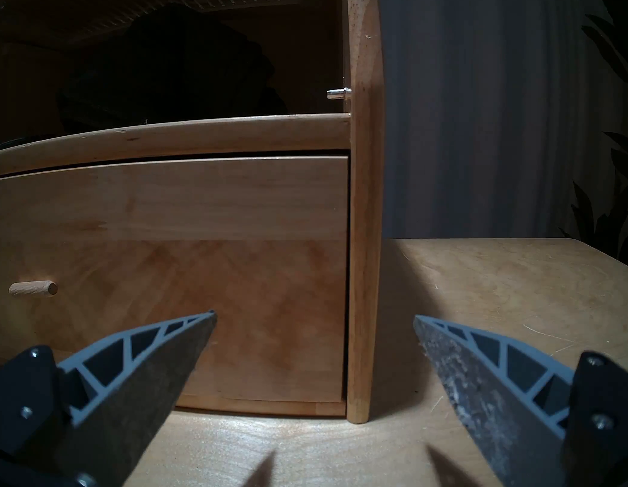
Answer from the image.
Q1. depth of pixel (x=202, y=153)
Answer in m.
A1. Approximately 0.122 m

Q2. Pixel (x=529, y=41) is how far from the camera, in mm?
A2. Approximately 798 mm

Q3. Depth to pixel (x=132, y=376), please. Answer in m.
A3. Approximately 0.065 m

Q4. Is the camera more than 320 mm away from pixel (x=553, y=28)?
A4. Yes

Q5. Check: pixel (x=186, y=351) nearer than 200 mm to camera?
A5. Yes

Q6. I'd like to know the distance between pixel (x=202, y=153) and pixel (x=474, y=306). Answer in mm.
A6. Approximately 291 mm

